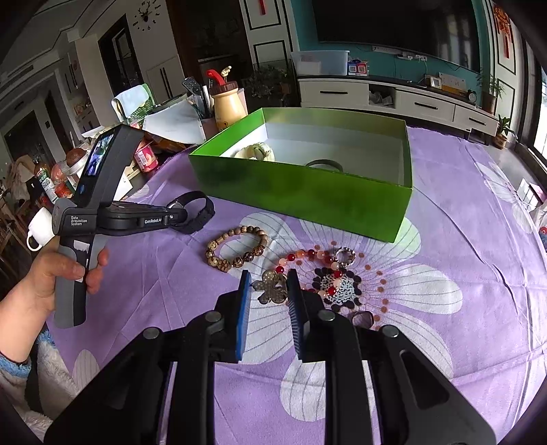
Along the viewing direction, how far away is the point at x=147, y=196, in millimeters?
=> 350 millimeters.
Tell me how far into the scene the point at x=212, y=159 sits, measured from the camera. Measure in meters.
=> 0.248 meters.
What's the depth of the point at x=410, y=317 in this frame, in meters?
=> 0.142 meters.
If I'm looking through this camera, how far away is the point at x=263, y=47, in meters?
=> 1.547 meters.
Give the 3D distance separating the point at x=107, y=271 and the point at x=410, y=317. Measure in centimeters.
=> 37.5 centimeters.
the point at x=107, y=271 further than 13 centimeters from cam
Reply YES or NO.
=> YES.
